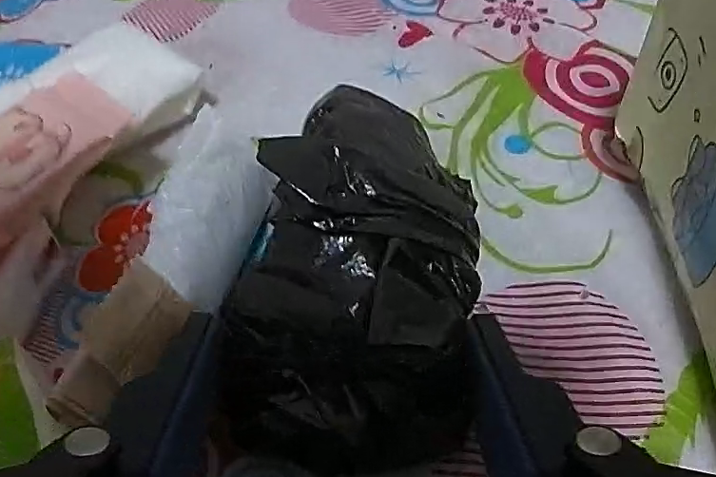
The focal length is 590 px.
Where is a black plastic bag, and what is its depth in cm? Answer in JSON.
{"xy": [347, 372], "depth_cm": 10.1}
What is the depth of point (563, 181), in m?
0.165
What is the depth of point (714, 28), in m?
0.101
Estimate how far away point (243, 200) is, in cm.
14.1
